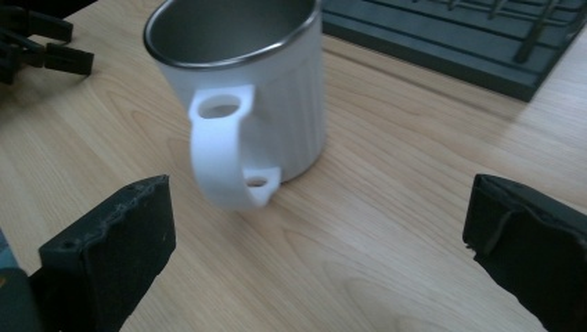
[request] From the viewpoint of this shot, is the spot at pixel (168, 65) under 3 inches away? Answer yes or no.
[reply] no
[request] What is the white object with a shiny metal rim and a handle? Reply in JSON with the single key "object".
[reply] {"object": "mug"}
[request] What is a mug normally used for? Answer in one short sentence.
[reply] It is used for holding and drinking beverages such as coffee or tea.
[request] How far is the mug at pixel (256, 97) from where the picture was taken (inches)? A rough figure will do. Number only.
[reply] 5
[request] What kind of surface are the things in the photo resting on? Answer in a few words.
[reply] A light wood-grain tabletop
